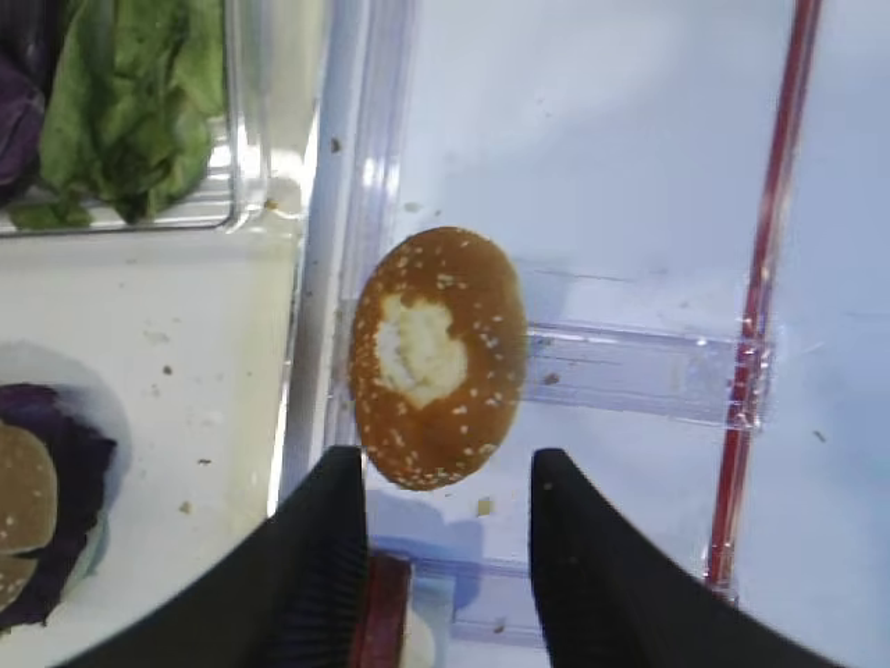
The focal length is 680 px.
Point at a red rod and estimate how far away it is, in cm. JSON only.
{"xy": [771, 219], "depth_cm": 28.7}
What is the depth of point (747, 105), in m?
0.283
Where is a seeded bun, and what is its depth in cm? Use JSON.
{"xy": [437, 355], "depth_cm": 21.4}
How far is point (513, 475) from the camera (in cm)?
29.8
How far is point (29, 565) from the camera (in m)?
0.256
